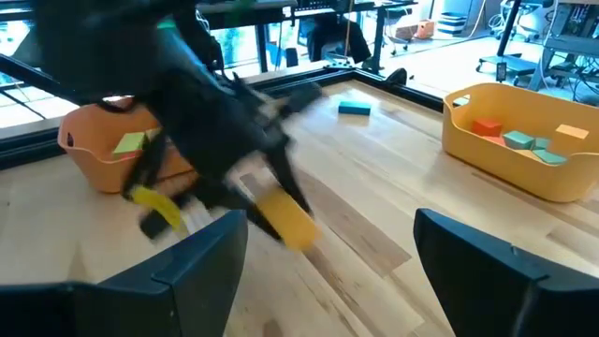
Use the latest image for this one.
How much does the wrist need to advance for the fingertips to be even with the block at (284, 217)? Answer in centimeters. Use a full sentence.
Measured along the approach axis, the fingertips are short of the block at (284, 217) by 13.6 centimeters.
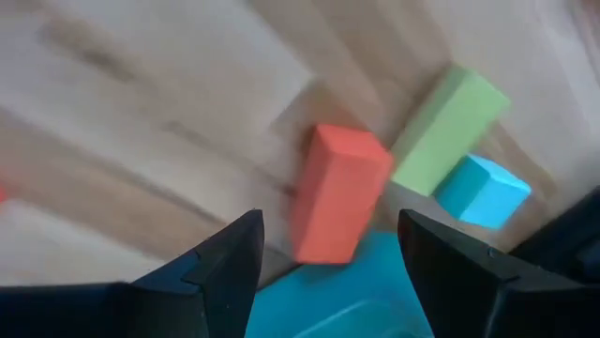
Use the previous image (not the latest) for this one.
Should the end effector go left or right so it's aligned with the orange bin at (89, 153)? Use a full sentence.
Relative to the end effector, the orange bin at (89, 153) falls on the left.
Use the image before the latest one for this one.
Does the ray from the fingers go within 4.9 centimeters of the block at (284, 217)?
No.
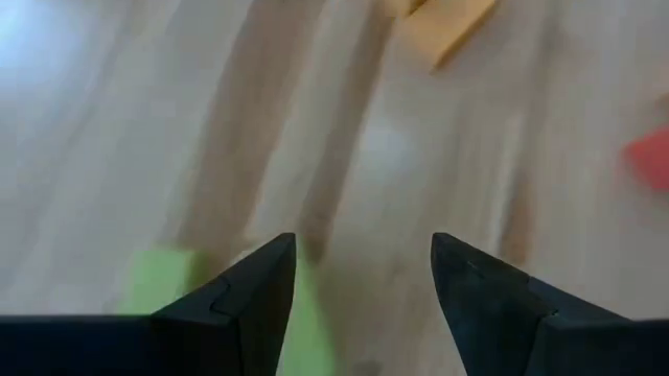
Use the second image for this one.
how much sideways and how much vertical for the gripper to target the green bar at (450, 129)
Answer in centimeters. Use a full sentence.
To line the gripper up with the green bar at (450, 129), it should move 5.8 centimeters to the right and 2.3 centimeters up.
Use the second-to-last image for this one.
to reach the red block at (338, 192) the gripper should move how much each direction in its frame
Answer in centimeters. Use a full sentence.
To bring the fingertips to the red block at (338, 192), the gripper must move 0.3 centimeters to the right, 0.0 centimeters up and 2.5 centimeters forward.
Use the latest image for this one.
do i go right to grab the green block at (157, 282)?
No.
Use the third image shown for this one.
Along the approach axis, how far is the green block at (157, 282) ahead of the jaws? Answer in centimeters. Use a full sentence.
Along where the gripper points, the separation between its tips and the green block at (157, 282) is 4.0 centimeters.
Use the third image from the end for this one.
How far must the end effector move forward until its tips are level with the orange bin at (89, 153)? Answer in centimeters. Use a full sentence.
Only counting the approach direction, the orange bin at (89, 153) is forward of the fingertip plane by 23.4 centimeters.
